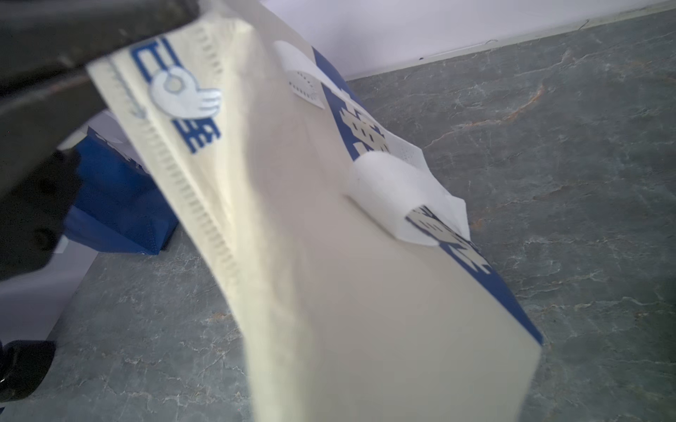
<question>What depth does the camera see the spot at pixel (404, 112) at?</question>
<answer>around 40 centimetres</answer>
<question>What depth does the camera see the spot at pixel (564, 312) at?</question>
<answer>around 22 centimetres</answer>
<question>What depth does the camera see the spot at pixel (76, 364) at?</question>
<answer>around 42 centimetres</answer>
<question>What depth does the camera see the spot at pixel (561, 378) at?</question>
<answer>around 20 centimetres</answer>
